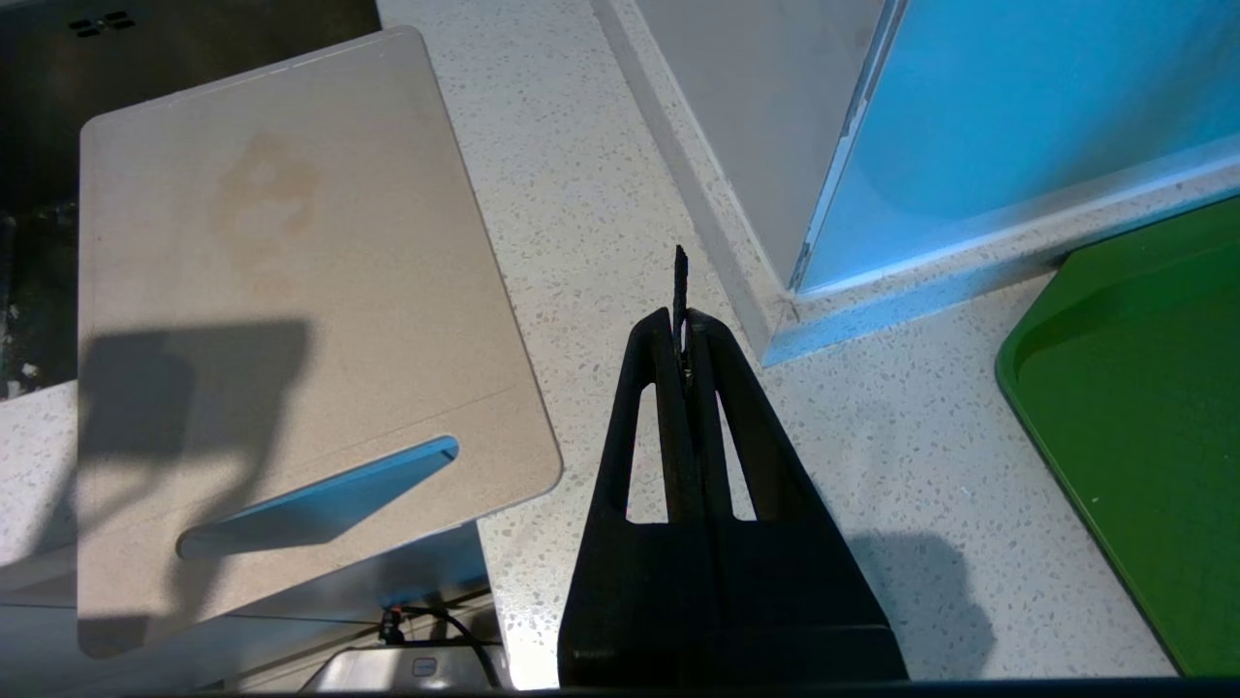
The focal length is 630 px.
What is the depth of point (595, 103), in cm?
44.1
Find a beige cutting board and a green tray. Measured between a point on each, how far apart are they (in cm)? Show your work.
Beige cutting board: pixel (280, 319), depth ~ 36.9 cm
Green tray: pixel (1143, 417), depth ~ 32.3 cm
Gap in the image plane ~ 48.1 cm
Depth gap = 36.9 - 32.3 = 4.6 cm
Total distance = sqrt(gap in the image plane**2 + depth gap**2) = sqrt(48.1**2 + 4.6**2) = 48.3 cm
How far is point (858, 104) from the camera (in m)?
0.21
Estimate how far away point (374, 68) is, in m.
0.46
